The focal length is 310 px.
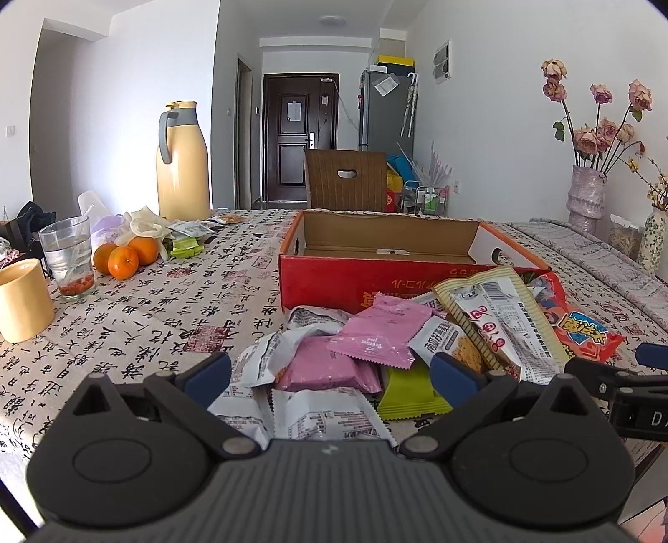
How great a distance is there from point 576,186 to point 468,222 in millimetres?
562

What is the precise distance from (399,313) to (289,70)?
5015mm

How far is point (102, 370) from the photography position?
22.6 cm

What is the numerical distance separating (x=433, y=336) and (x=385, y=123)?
10.495 ft

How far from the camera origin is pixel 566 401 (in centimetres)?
6.9

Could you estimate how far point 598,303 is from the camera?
0.377 metres

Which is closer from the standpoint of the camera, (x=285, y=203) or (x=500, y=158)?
(x=500, y=158)

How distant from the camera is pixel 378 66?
2698mm

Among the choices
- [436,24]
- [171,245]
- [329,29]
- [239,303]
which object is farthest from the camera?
[329,29]

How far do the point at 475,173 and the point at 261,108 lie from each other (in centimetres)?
380.4

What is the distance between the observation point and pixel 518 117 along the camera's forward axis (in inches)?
46.56

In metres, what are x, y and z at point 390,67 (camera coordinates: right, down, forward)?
(0.626, -2.246, 2.736)

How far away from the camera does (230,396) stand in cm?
18.9

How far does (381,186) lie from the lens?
1.395m

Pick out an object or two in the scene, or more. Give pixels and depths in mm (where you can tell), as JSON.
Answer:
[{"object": "yellow cup", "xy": [23, 301]}, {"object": "open red cardboard box", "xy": [317, 276], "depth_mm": 319}, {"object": "yellow thermos", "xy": [182, 163], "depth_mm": 644}, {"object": "brown chair", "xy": [345, 180], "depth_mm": 1348}, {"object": "green packet", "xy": [411, 397], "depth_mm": 212}, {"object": "glass", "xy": [69, 259]}]

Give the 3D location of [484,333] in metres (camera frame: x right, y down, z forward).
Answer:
(0.126, 0.045, 0.231)

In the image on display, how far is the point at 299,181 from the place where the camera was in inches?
187.69

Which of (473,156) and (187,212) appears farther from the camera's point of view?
(473,156)
